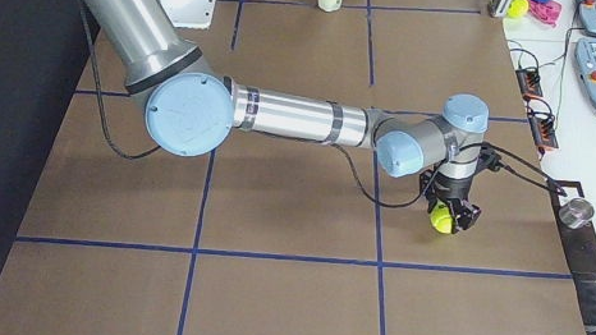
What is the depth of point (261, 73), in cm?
131.0
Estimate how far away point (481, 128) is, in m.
0.80
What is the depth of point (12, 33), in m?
1.10
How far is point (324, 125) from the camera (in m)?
0.86
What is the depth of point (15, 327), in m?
0.94
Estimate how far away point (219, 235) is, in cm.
104.3
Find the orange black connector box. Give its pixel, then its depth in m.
(528, 78), 1.383 m
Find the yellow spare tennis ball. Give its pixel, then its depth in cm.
(519, 8), 154.8 cm
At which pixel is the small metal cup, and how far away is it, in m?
(573, 212), 1.086 m
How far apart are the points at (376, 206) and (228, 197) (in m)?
0.34
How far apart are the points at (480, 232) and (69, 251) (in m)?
0.90
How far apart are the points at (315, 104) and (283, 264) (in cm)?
37.1
